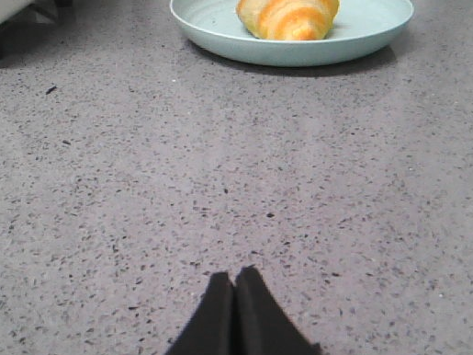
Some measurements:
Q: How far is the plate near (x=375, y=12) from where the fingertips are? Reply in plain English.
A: About 14.5 in.
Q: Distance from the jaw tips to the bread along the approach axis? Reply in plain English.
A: Looks like 10.8 in.
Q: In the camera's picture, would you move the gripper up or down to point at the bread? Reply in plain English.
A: Up, toward the bread.
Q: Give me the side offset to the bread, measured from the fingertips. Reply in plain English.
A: Looks like 1.6 in to the right.
